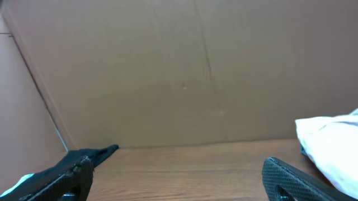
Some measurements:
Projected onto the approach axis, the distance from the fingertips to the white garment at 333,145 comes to 21.9 centimetres.
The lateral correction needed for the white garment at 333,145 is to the right.
